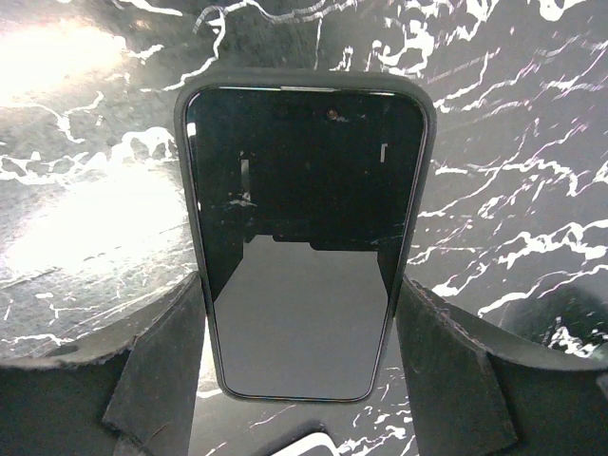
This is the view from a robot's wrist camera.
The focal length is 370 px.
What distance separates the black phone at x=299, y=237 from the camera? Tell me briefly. 12.6 centimetres.
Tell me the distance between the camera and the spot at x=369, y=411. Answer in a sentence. Its depth is about 32.0 centimetres.
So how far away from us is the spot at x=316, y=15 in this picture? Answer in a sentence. It's about 23.7 centimetres away.
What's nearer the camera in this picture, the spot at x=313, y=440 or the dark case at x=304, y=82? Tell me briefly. The dark case at x=304, y=82, I think.
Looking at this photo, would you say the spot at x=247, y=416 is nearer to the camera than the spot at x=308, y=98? Nope
